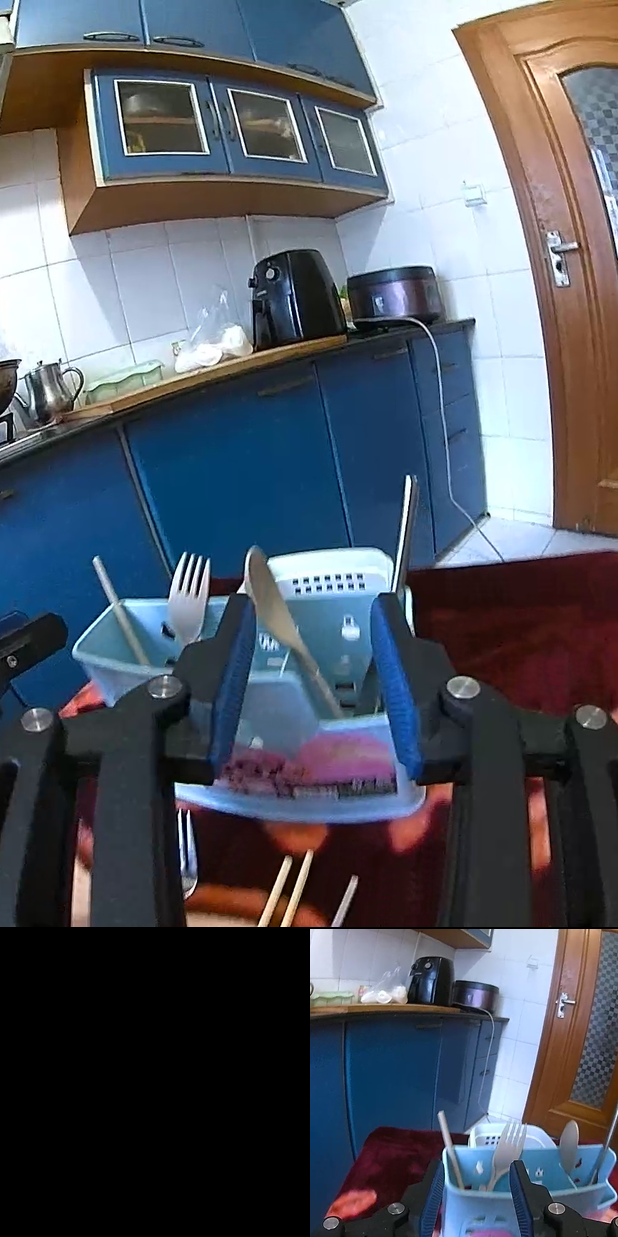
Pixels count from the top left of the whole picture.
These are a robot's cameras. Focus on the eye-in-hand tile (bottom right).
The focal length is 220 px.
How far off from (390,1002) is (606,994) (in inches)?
51.16

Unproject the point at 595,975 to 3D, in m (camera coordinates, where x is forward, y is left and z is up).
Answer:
(1.173, -0.841, 0.739)

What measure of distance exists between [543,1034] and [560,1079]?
1.085 feet

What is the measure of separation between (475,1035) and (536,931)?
3.148ft

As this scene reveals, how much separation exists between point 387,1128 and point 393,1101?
0.34 m

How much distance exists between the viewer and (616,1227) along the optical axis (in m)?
0.05

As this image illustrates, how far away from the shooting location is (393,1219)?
0.224 ft

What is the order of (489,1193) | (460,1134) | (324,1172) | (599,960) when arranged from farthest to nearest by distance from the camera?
(599,960) > (324,1172) > (460,1134) > (489,1193)

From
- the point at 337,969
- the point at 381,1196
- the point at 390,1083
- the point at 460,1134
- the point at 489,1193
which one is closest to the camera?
the point at 489,1193

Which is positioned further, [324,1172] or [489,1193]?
[324,1172]

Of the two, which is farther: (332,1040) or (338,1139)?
(338,1139)

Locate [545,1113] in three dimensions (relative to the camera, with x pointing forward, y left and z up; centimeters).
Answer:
(155.8, -60.0, -21.9)

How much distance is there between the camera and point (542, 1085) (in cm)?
152.3

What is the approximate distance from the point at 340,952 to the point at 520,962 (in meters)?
1.17

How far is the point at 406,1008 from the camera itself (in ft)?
2.24

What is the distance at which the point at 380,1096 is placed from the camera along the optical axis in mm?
724

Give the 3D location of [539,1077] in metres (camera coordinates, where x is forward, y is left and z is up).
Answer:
(1.524, -0.527, 0.045)

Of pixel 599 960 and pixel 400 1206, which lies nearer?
pixel 400 1206

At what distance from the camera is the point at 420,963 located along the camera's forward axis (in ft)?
3.45

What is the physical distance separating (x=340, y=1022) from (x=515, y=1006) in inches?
50.25

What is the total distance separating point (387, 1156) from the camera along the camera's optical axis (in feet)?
1.22

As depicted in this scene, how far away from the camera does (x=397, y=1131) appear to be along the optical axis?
456mm

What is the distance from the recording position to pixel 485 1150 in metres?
0.20
